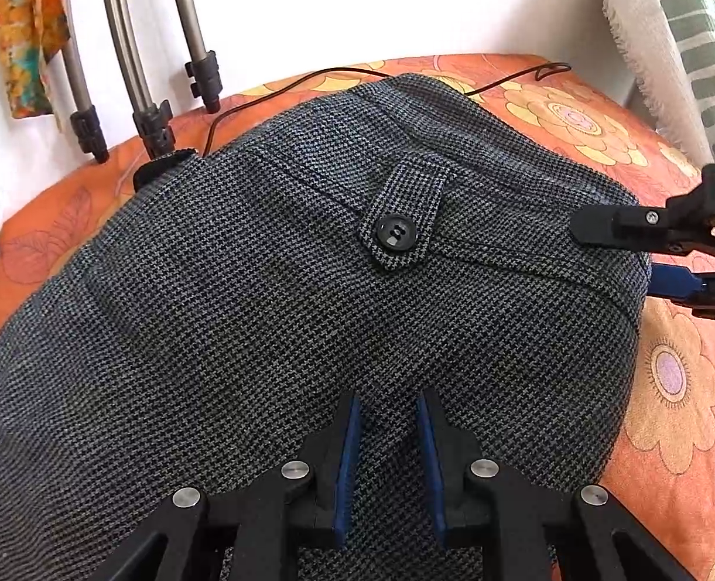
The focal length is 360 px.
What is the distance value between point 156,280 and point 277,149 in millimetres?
79

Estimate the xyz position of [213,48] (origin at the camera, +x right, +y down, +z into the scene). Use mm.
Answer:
(-126, -203, 235)

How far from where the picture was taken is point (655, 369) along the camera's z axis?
13.0 centimetres

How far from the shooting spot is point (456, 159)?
0.529ft

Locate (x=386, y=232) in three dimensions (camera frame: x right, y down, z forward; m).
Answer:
(0.011, -0.023, 0.141)

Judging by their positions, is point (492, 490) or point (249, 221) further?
point (249, 221)

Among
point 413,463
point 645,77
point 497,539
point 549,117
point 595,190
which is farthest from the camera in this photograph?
point 645,77

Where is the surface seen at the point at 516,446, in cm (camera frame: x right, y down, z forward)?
(4.9, 4.9, 9.6)

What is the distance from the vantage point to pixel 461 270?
13.0cm

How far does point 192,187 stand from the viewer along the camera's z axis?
0.140 meters

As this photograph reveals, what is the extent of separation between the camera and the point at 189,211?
5.37 inches

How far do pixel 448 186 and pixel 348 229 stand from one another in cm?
5.0

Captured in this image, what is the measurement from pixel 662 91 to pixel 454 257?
1.582ft

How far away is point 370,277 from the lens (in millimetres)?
136

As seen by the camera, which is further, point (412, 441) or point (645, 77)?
point (645, 77)

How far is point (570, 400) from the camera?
0.101 metres

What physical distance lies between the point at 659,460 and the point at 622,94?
0.738 meters

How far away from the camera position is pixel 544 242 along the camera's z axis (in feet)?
0.416

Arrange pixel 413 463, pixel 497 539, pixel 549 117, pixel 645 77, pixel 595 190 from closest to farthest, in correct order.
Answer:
pixel 497 539 → pixel 413 463 → pixel 595 190 → pixel 549 117 → pixel 645 77

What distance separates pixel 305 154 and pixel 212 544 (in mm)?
151

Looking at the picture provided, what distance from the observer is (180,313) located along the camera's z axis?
0.122m

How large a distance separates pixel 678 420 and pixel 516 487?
0.134m
